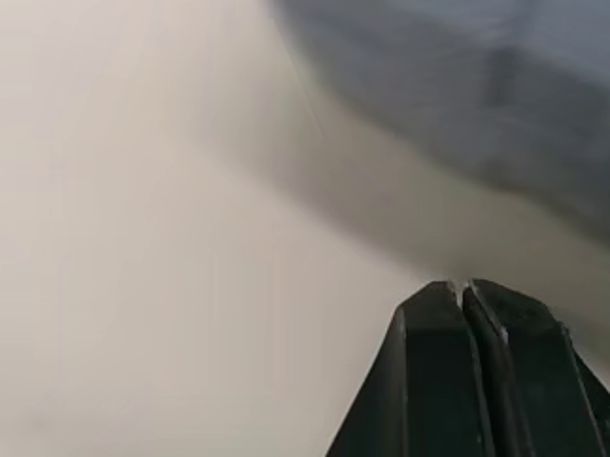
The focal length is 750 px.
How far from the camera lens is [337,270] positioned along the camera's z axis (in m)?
0.108

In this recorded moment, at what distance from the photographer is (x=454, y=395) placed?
0.066 meters

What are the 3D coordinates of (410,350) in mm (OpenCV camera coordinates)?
(10, 12, 72)

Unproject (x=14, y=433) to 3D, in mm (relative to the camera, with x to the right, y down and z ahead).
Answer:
(-40, 29, 109)

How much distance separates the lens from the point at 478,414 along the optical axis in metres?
0.064

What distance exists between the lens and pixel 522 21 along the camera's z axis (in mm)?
66

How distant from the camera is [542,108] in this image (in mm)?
72

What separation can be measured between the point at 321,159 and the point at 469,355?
0.164 feet

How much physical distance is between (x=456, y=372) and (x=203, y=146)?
6.3cm

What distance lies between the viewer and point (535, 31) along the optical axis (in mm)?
66

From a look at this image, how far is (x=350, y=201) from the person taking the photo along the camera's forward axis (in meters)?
0.111

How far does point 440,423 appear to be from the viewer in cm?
6.3

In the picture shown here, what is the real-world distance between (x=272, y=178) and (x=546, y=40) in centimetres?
5.6

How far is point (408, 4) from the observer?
0.068 metres

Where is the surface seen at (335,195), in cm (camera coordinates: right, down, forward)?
(0.5, -0.5, 11.2)
